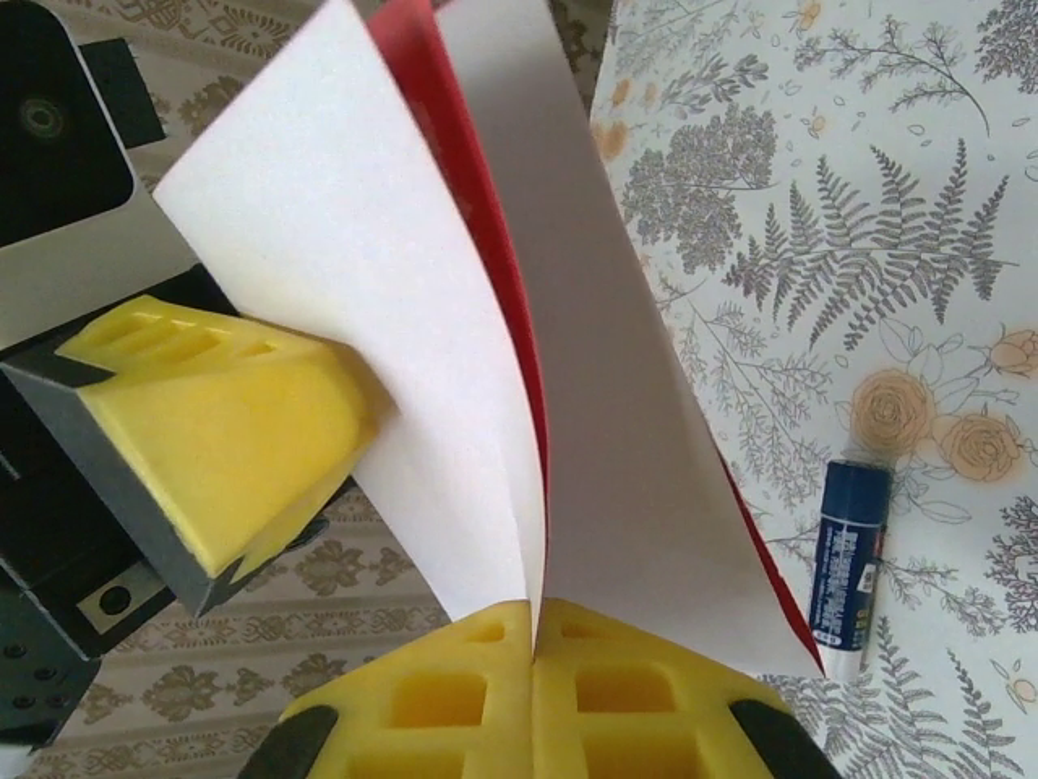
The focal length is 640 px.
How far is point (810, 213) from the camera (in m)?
0.337
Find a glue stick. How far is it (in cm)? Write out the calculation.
Position in the image: (847, 552)
Edge pixels: (833, 679), (860, 462)
Size in pixels = sqrt((860 - 833)**2 + (679 - 462)**2) = 219 px
Physical size ~ 10.2 cm
Distance from the camera = focal length * physical size / size in pixels = 640 * 10.2 / 219 = 29.8 cm
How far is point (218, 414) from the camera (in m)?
0.087
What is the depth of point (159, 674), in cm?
63.6
